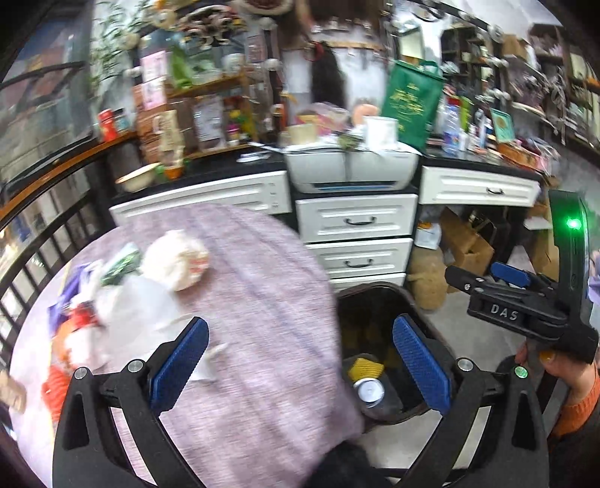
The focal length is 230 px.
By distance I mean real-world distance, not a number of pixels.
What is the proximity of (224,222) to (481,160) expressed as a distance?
0.939 m

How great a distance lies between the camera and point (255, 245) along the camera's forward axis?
1.245ft

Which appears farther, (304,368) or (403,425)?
(403,425)

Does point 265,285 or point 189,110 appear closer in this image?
point 265,285

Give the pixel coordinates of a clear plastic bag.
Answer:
[131,304]

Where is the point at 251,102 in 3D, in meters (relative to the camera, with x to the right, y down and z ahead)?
(-0.183, -0.556, 0.712)

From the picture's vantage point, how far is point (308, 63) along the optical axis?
75.3 centimetres

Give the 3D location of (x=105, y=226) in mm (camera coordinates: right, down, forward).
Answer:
(-1309, -172, 1119)

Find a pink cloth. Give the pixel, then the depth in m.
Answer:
[255,300], 0.280 m

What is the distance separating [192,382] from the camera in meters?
0.191

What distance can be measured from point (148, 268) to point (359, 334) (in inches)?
20.43

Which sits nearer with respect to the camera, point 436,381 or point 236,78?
point 436,381

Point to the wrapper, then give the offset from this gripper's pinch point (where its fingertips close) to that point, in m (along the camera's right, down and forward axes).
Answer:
(365, 370), offset (0.188, 0.311, 0.464)

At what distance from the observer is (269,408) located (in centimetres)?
17.1

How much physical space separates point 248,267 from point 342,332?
0.340 meters

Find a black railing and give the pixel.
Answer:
(38, 244)

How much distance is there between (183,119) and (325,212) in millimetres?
720

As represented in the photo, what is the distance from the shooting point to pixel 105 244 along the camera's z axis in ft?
1.527

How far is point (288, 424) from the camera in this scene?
0.157 m

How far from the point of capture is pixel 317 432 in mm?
149

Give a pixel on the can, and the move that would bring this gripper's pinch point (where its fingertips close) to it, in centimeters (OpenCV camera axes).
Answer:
(370, 392), offset (18.2, 33.2, 37.1)

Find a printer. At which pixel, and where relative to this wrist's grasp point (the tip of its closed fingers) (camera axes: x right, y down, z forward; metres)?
[353,169], offset (0.153, -0.277, 0.502)

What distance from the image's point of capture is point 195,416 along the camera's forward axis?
0.160m
